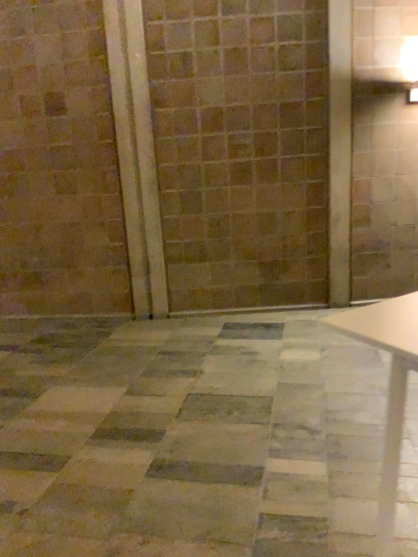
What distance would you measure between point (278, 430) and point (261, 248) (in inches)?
92.8

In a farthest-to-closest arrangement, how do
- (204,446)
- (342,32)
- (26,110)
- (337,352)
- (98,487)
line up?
(26,110) > (342,32) > (337,352) > (204,446) > (98,487)

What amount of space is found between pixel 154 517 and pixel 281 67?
12.8ft

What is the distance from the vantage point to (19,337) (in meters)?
4.50

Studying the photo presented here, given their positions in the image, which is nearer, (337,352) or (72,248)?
(337,352)

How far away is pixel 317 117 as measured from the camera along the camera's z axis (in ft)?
14.6

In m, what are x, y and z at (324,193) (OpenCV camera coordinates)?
(1.16, -0.78, 4.60)

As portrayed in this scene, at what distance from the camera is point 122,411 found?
3016mm

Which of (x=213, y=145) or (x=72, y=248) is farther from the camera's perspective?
(x=72, y=248)

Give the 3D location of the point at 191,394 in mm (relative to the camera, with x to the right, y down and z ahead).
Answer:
(-115, 845, 3213)

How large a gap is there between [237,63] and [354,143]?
4.50 feet

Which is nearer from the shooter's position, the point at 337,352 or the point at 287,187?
the point at 337,352

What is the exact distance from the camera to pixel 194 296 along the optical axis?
4855mm

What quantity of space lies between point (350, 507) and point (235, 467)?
0.60 m

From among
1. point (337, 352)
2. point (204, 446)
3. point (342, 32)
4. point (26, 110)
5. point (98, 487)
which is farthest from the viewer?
point (26, 110)

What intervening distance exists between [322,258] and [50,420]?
9.91 feet

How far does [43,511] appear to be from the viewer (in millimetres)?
2137

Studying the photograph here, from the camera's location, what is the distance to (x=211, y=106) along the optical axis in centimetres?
442

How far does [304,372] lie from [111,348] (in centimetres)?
175

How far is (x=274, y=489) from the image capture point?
2188 mm

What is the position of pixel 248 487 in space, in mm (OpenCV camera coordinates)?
(192, 1031, 2215)

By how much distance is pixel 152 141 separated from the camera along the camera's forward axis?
4.48 metres

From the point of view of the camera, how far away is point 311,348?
152 inches
